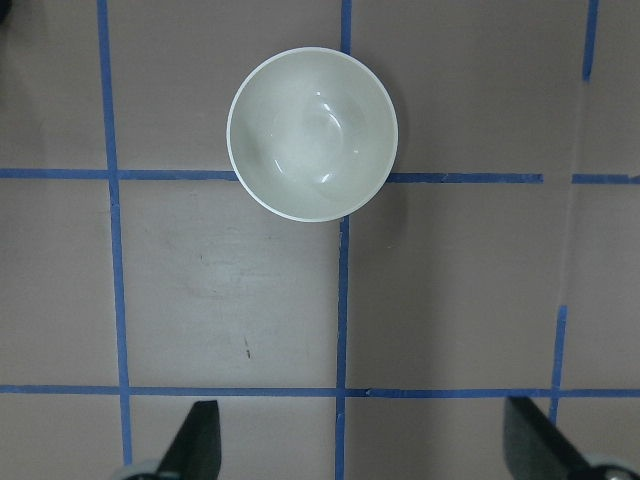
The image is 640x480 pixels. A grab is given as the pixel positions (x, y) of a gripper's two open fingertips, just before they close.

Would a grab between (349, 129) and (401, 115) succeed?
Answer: Yes

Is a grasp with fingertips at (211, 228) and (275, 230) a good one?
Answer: No

